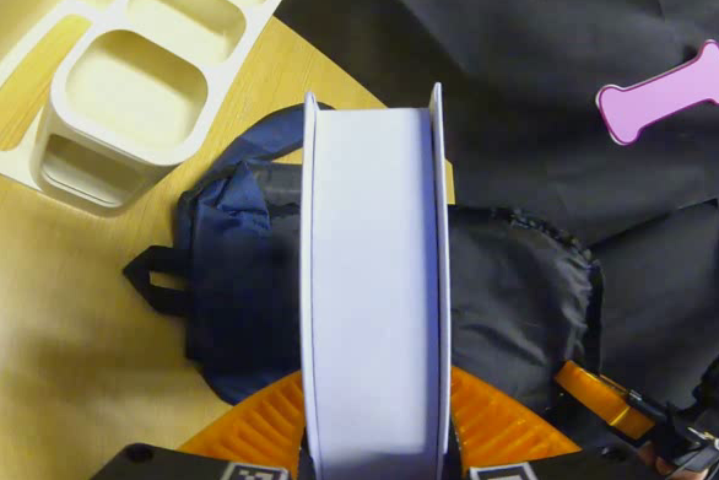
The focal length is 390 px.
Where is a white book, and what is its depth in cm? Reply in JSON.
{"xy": [376, 232], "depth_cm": 11.6}
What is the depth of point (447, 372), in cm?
10.1
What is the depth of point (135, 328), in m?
0.257
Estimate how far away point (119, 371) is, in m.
0.231
